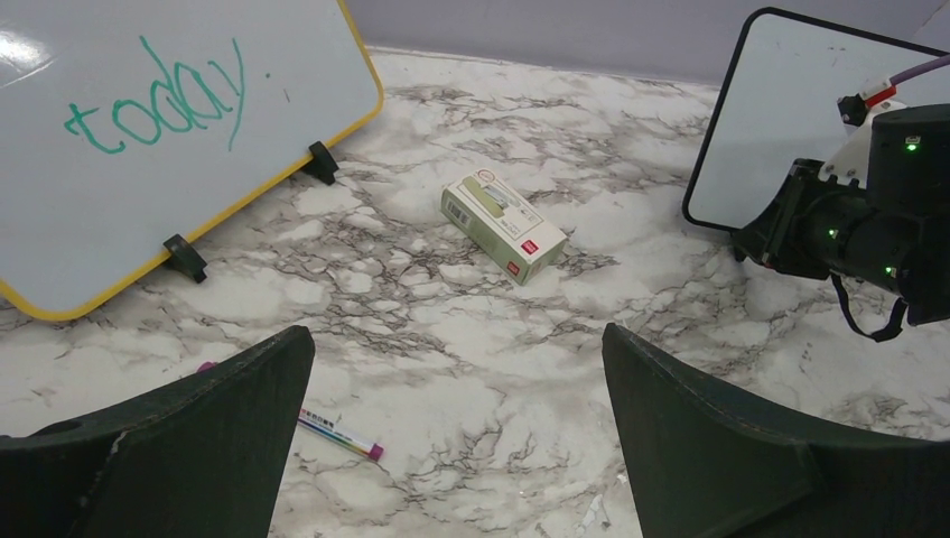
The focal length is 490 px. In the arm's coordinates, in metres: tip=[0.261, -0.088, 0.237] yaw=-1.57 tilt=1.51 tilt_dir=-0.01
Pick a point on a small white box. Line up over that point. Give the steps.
Small white box: at (486, 207)
Spot straight below the gripper: (399, 498)
Gap right in the picture ≈ 0.055 m
Gap up in the picture ≈ 0.242 m
Picture right, in the arm's axes = (cos(yaw), sin(yaw)) = (cos(-1.57), sin(-1.57)) = (0.001, -1.000)
Picture up, in the arm's axes = (-sin(yaw), cos(yaw)) = (1.000, 0.001)
Move = gap right × picture right + gap up × picture up = 0.055 × (0.001, -1.000) + 0.242 × (1.000, 0.001) = (0.242, -0.055) m
Goal = tip + move = (0.261, -0.088) + (0.242, -0.055) = (0.503, -0.143) m
Distance to move = √(0.242² + (-0.055)²) = 0.248 m
Lined up before moving (within 0.02 m)? 0.248 ≥ 0.02, so no
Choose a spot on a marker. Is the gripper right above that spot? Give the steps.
Marker: at (311, 420)
Spot straight below the gripper: (399, 498)
Gap right in the picture ≈ -0.065 m
Gap up in the picture ≈ 0.045 m
Picture right, in the arm's axes = (cos(yaw), sin(yaw)) = (cos(-1.57), sin(-1.57)) = (0.001, -1.000)
Picture up, in the arm's axes = (-sin(yaw), cos(yaw)) = (1.000, 0.001)
Move = gap right × picture right + gap up × picture up = -0.065 × (0.001, -1.000) + 0.045 × (1.000, 0.001) = (0.045, 0.065) m
Goal = tip + move = (0.261, -0.088) + (0.045, 0.065) = (0.306, -0.023) m
Distance to move = √(0.045² + 0.065²) = 0.079 m
Lined up (within 0.02 m)? 0.079 ≥ 0.02, so no
